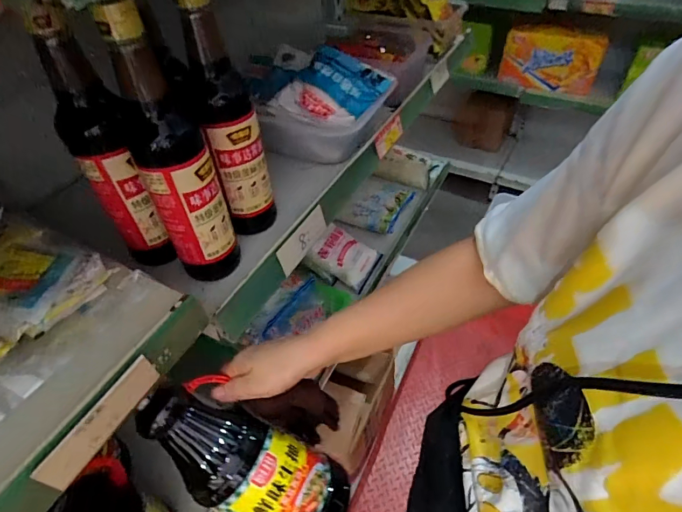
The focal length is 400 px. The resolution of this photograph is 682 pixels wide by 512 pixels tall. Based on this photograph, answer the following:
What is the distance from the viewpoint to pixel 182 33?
0.33m

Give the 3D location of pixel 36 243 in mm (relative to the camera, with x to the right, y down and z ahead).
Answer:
(-284, -12, 377)

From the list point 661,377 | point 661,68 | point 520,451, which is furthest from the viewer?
point 520,451

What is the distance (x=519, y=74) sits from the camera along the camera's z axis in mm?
1571

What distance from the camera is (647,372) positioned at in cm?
18.0

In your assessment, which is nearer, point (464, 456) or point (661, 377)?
point (661, 377)

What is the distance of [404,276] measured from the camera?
400mm

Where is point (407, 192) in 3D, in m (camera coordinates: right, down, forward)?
(0.169, -0.162, 1.025)

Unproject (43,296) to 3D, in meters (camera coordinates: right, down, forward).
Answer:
(-0.252, 0.034, 0.342)

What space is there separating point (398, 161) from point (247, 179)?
0.69m

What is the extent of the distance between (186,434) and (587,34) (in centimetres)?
168.1

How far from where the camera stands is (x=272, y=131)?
0.57 metres

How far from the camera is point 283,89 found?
1.842 ft

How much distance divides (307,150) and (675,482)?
500 millimetres

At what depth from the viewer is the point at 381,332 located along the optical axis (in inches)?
15.24

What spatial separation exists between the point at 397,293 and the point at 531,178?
5.352 feet

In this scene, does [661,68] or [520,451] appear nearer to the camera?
[661,68]

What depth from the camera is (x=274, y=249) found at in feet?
1.47

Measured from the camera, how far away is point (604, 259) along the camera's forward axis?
0.22 metres

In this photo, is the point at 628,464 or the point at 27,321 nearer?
the point at 628,464

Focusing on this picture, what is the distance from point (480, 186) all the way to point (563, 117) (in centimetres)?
42.4

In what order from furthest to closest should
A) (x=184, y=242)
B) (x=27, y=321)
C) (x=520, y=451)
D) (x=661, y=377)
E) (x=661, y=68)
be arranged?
1. (x=184, y=242)
2. (x=27, y=321)
3. (x=520, y=451)
4. (x=661, y=68)
5. (x=661, y=377)

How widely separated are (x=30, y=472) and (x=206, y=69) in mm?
330
